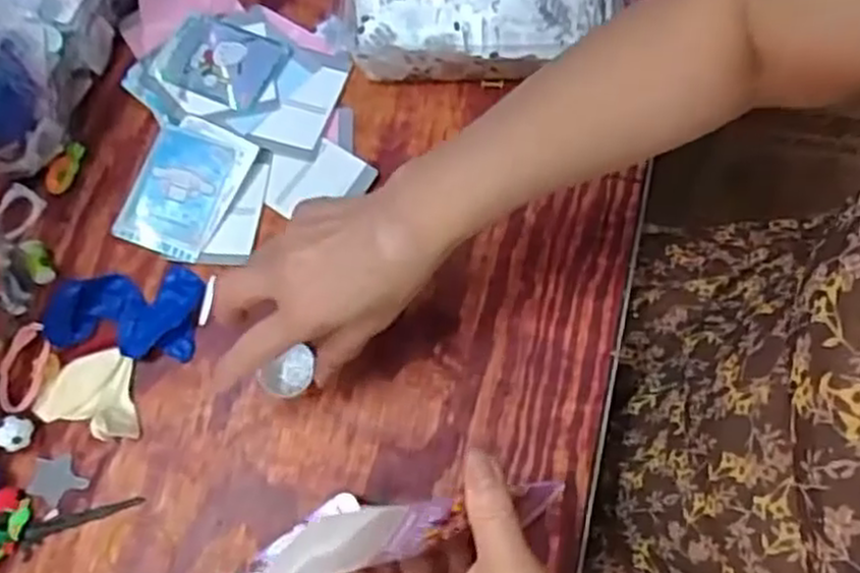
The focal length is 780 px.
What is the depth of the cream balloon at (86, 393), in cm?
50.5
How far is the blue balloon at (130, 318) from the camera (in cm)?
52.5
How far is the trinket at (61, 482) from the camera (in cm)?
49.5
